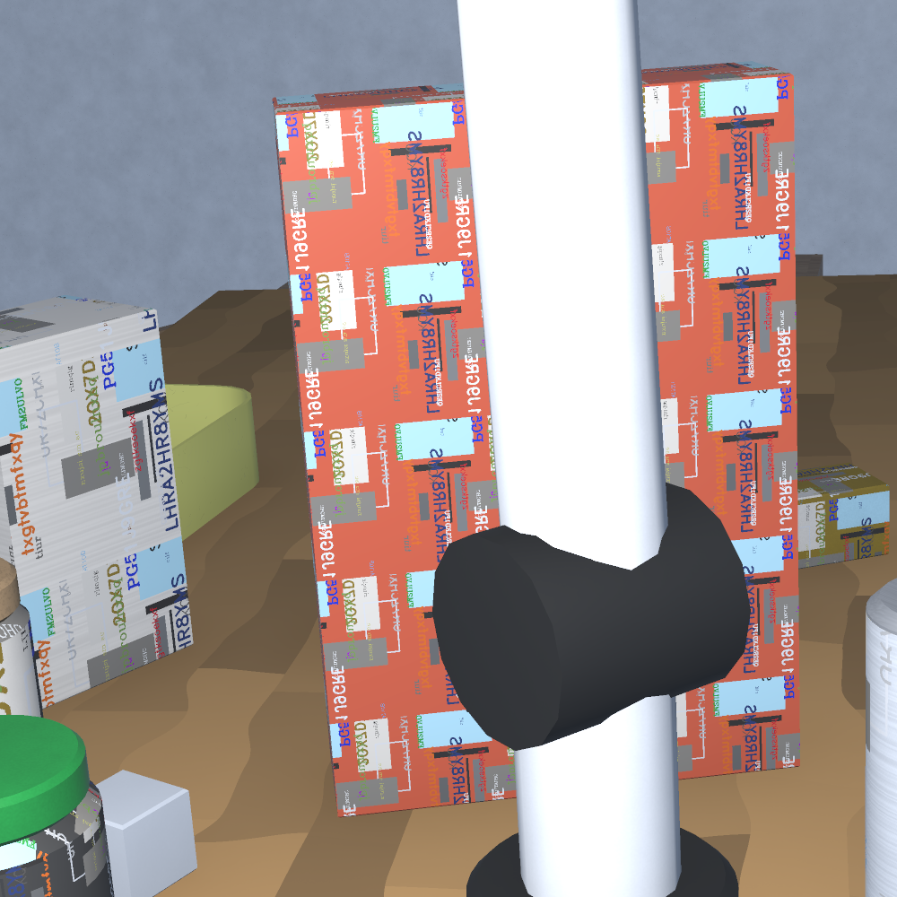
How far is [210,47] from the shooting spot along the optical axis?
3615 millimetres

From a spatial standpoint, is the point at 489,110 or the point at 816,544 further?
the point at 816,544

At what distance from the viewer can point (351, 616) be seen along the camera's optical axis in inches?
28.36

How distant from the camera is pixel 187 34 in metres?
3.618

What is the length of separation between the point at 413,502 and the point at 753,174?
175 mm

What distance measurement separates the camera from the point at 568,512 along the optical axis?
560 millimetres

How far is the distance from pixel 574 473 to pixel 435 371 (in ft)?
0.495

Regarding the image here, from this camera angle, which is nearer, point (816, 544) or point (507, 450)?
point (507, 450)

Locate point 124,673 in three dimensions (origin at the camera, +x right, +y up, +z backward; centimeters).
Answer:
(-15.4, -10.7, -89.5)

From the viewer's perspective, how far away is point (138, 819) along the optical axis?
68.2 cm

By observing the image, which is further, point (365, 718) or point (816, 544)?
point (816, 544)

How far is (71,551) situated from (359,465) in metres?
0.214

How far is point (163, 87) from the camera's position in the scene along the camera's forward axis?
3.661 meters

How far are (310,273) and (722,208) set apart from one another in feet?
0.502

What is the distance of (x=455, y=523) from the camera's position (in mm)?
714

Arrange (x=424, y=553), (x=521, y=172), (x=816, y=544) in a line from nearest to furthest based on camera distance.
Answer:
1. (x=521, y=172)
2. (x=424, y=553)
3. (x=816, y=544)

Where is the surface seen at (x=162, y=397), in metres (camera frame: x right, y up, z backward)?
(-0.135, 0.024, -0.887)

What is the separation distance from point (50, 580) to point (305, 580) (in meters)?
0.181

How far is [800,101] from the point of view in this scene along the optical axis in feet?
11.109

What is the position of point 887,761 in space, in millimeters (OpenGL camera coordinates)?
(134, -95, -574)

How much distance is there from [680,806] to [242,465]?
1.585ft

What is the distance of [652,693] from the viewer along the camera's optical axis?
580 millimetres

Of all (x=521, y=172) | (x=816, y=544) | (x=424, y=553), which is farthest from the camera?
(x=816, y=544)
